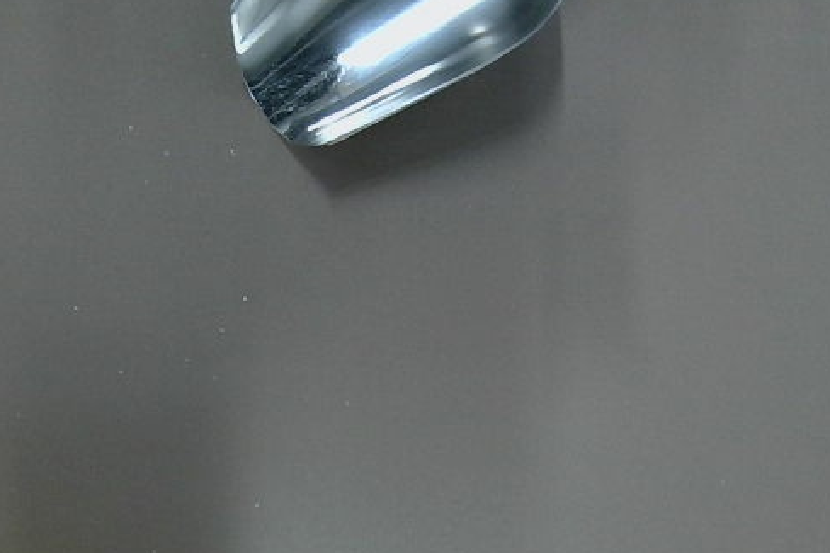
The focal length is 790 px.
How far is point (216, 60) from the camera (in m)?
0.34
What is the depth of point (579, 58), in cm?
34.2
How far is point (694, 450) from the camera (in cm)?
33.9
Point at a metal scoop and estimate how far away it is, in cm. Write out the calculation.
Position in the image: (403, 31)
Opposite edges: (233, 40), (523, 40)
Size in the image = 523 - 233 = 290 px
Actual size ≈ 11.7 cm
Distance from the camera = focal length · actual size / size in the image = 790 · 11.7 / 290 = 31.9 cm
